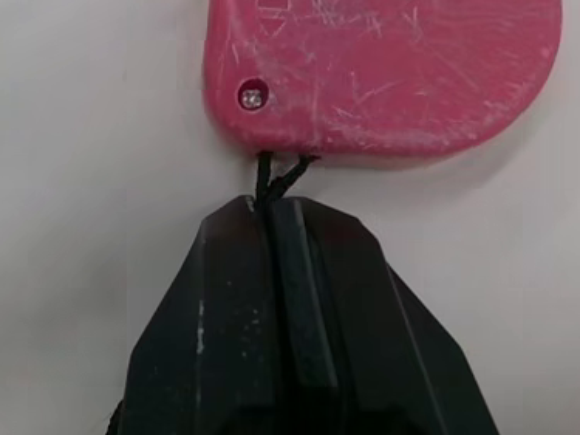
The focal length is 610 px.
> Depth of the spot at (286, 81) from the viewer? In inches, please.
3.5
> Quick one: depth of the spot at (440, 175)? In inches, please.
4.1
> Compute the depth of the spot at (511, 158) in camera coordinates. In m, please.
0.106
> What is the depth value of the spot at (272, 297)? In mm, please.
68
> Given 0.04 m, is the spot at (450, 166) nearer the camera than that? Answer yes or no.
No
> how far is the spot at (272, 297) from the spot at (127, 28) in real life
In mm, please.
59
